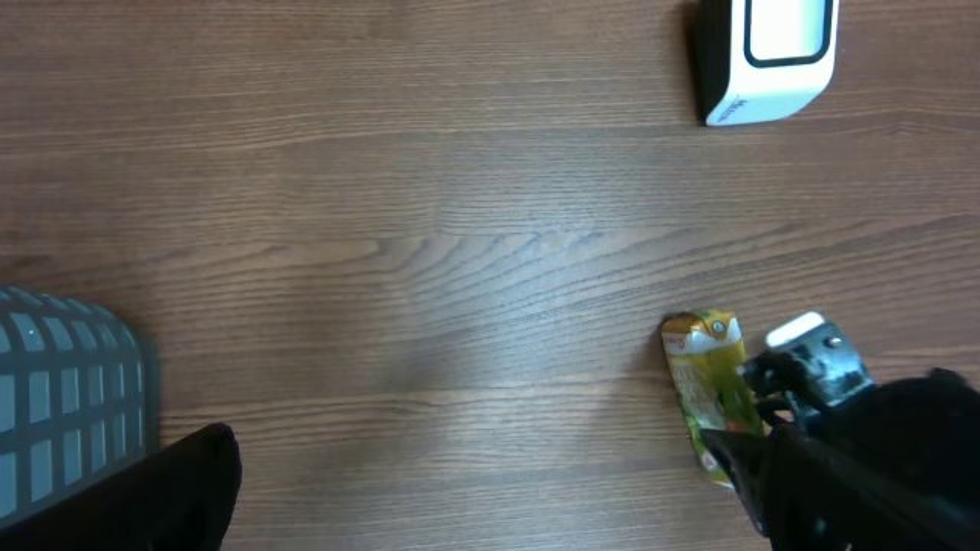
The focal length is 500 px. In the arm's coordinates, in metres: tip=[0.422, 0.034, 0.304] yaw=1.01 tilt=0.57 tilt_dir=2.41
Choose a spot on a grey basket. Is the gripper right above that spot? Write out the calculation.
Grey basket: at (80, 400)
Spot straight below the gripper: (447, 360)
Gap right in the image ≈ -0.211 m
Gap up in the image ≈ -0.021 m
Image right, in the arm's axes = (cos(yaw), sin(yaw)) = (cos(1.01), sin(1.01)) = (0.532, 0.847)
Image up, in the arm's axes = (-sin(yaw), cos(yaw)) = (-0.847, 0.532)
Move = gap right × image right + gap up × image up = -0.211 × (0.532, 0.847) + (-0.021) × (-0.847, 0.532) = (-0.094, -0.190) m
Target = tip + move = (0.422, 0.034) + (-0.094, -0.190) = (0.328, -0.156) m
Length of the move = √((-0.094)² + (-0.190)²) = 0.212 m
Lined up (within 0.02 m)? 0.212 ≥ 0.02, so no
